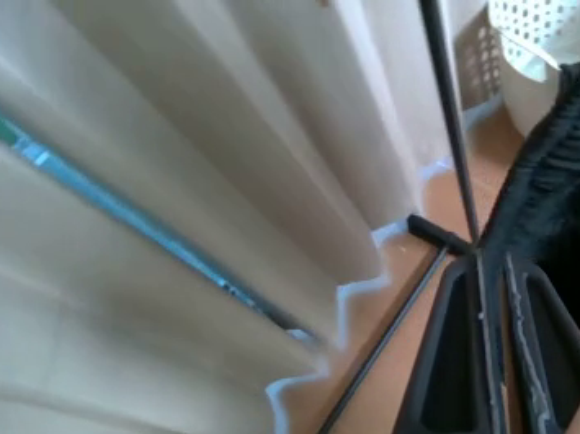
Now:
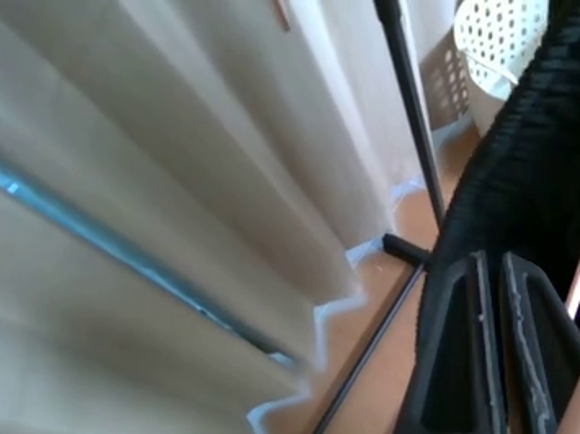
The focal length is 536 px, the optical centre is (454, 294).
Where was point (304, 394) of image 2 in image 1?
[323, 372]
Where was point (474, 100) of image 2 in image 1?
[506, 79]
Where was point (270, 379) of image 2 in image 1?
[289, 355]
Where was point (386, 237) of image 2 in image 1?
[411, 218]
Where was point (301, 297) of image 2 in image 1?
[325, 277]
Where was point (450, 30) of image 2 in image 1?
[484, 6]
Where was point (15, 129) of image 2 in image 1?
[45, 99]
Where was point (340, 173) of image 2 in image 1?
[368, 152]
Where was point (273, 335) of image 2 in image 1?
[295, 313]
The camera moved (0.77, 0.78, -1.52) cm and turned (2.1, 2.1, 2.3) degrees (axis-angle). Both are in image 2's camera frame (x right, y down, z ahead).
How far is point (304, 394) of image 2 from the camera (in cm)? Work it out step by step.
In image 1: (323, 372)
Lens distortion: small
Without the rotation = (323, 372) rotated by (-2.1, -2.1, -2.3) degrees = (305, 399)
Disparity in y = 399 - 394 = 5 px, too small to triangulate
Depth by eye ~ 124.0 cm
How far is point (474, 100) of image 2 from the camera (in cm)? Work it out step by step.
In image 1: (506, 79)
Lens distortion: small
Without the rotation = (506, 79) rotated by (-2.1, -2.1, -2.3) degrees = (478, 101)
Disparity in x = 478 - 474 = 4 px, too small to triangulate
Depth by eye ~ 124.0 cm
